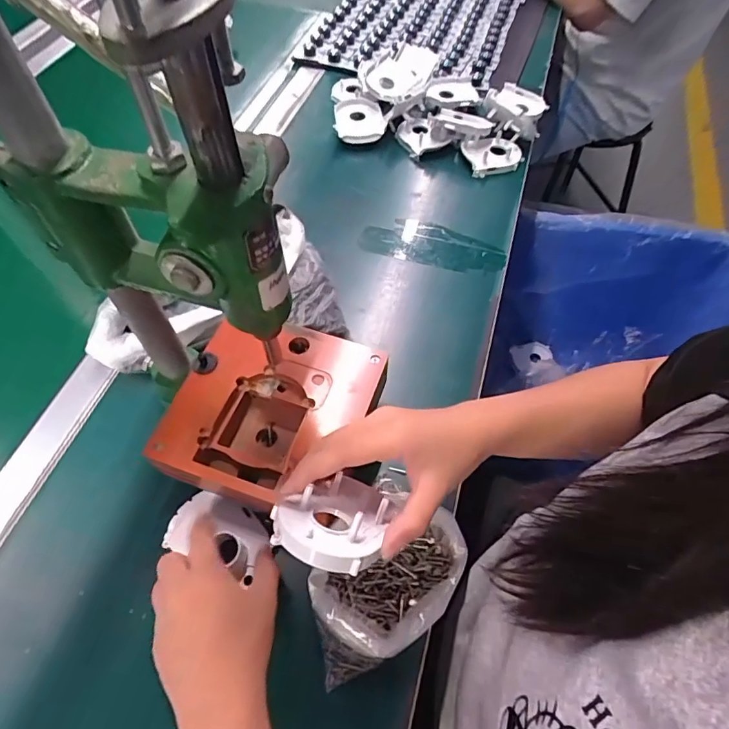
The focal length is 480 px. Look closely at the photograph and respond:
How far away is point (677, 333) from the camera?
0.88 meters

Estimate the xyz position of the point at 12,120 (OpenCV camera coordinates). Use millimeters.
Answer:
(-169, -117, 230)

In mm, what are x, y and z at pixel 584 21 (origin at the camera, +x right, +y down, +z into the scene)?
(389, -606, 849)

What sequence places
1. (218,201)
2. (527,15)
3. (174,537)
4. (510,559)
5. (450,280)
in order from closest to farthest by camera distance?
(218,201) → (510,559) → (174,537) → (450,280) → (527,15)

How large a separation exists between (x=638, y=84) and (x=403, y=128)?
23.58 inches

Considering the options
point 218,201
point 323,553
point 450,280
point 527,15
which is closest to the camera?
point 218,201

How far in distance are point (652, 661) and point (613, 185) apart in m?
1.50

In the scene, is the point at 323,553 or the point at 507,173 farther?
the point at 507,173

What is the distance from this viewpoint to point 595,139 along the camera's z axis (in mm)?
1085

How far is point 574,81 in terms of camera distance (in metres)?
0.98

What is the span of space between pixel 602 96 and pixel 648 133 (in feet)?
0.66

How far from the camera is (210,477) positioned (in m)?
0.36

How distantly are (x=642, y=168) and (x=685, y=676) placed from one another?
1.31 m

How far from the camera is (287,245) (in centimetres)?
52.0

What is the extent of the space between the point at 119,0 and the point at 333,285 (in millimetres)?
378

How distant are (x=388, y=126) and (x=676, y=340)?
65.8 centimetres

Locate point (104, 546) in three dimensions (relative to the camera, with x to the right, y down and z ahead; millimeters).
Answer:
(-211, 148, 391)

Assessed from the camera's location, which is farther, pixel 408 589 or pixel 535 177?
pixel 535 177

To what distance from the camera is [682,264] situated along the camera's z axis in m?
0.78

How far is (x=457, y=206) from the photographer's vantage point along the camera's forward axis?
64.3cm

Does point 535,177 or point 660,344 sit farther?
point 535,177

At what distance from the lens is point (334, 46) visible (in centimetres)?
77.7

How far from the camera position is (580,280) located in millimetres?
843
